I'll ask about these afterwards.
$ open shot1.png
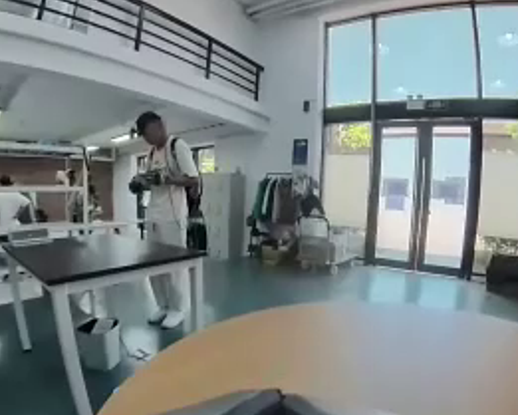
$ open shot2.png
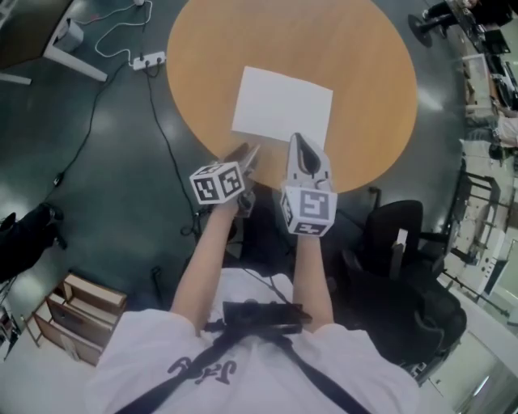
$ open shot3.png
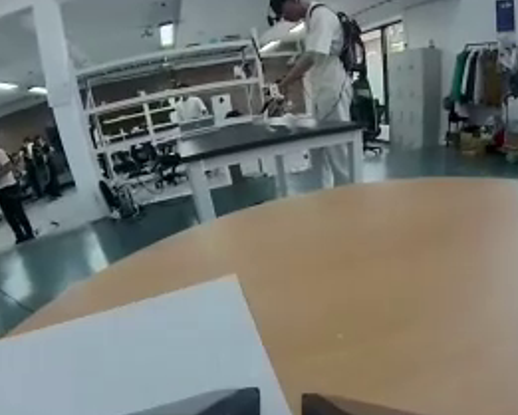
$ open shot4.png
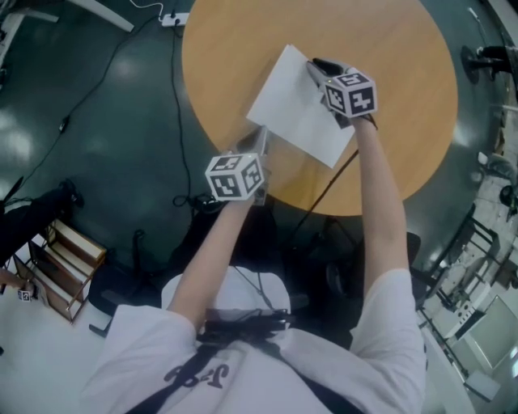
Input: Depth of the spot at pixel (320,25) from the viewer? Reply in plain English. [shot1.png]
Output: Measured from the camera, the spot at pixel (320,25) is 4.72 metres away.
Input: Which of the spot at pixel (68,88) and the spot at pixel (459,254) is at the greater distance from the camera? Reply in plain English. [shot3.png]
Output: Comparing how far the spot at pixel (68,88) and the spot at pixel (459,254) are from the camera, the farther is the spot at pixel (68,88).
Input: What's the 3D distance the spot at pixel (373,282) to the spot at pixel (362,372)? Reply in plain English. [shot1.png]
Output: The actual distance between the spot at pixel (373,282) and the spot at pixel (362,372) is close to 3.35 metres.
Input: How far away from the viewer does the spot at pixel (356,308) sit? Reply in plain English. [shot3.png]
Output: The spot at pixel (356,308) is at a depth of 0.22 metres.
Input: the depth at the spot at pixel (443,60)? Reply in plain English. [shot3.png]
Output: The depth of the spot at pixel (443,60) is 3.97 metres.
